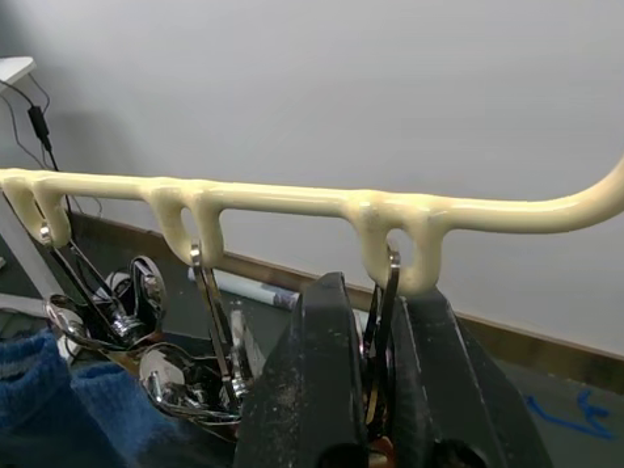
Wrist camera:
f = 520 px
Distance of the endmost clip at (383, 313) from the lens? Give it in millimeters. Just the number.
Answer:
85
Which sits further from the lens, the surface at (372, 274) or the surface at (296, 277)?
Answer:
surface at (296, 277)
What distance separates the surface at (509, 9) from the camera? Give it in millimeters. Just the number.
Answer:
645
does the camera sit more than 200 mm from the surface at (376, 197)
(yes/no)
Answer:
No.
which of the surface at (327, 296) and the surface at (587, 375) does the camera see from farther away
Answer:
surface at (587, 375)
Give the depth of the surface at (265, 407) relative to the camera. Give it in millimeters. Just the number.
Answer:
66
